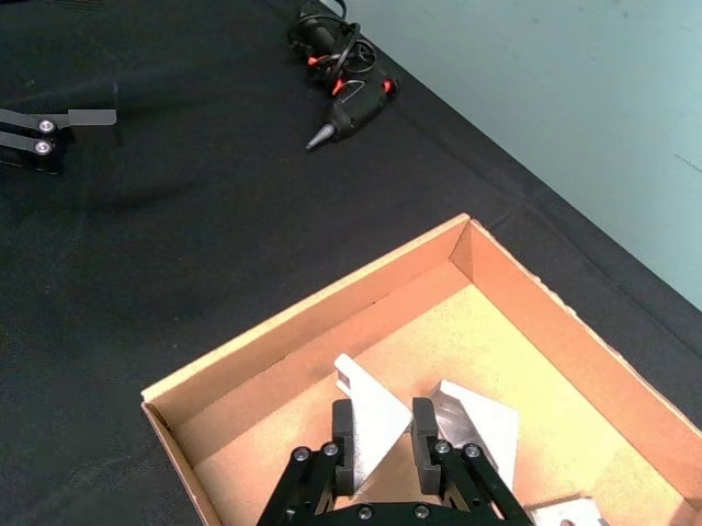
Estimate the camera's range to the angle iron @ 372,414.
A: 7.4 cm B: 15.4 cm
B
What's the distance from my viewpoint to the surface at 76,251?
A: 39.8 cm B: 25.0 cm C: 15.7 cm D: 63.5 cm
B
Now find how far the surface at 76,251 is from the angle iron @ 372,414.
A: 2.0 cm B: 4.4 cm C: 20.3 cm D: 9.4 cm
C
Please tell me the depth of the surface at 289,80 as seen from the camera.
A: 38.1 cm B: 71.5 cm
A
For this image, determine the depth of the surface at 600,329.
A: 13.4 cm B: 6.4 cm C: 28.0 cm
C
